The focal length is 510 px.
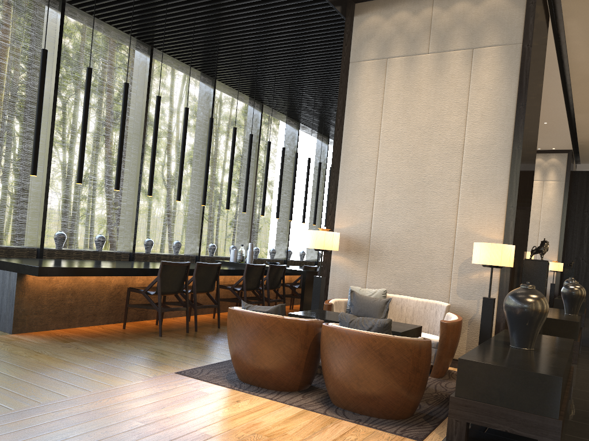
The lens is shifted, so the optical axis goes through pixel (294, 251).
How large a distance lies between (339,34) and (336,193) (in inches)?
86.4

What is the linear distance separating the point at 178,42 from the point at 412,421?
637cm

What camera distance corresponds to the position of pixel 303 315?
4.46 m

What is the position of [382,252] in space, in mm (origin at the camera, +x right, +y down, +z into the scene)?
(1003, 20, 5820)

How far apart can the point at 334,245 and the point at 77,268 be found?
2.73 meters

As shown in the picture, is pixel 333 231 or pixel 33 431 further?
pixel 333 231

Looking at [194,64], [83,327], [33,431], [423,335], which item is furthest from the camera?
[194,64]

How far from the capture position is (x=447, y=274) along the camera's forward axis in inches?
214

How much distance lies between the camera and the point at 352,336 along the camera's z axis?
11.0 ft

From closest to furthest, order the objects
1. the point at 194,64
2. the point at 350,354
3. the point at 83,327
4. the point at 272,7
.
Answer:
the point at 350,354 < the point at 83,327 < the point at 272,7 < the point at 194,64

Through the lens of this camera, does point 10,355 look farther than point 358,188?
No

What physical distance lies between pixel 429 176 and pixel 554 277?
29.6ft

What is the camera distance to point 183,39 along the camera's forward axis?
7.31 meters

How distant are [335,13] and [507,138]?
2.54 metres

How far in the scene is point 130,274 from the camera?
227 inches

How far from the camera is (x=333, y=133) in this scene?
1239 cm

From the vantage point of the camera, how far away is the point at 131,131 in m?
7.60

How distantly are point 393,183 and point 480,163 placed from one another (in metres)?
0.96

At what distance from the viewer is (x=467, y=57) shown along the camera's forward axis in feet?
17.8

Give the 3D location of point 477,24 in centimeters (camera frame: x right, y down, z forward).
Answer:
(193, -239, 539)

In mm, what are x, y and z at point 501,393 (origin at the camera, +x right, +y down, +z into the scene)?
(1230, 849, 3019)

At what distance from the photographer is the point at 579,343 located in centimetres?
637

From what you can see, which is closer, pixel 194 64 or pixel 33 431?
pixel 33 431
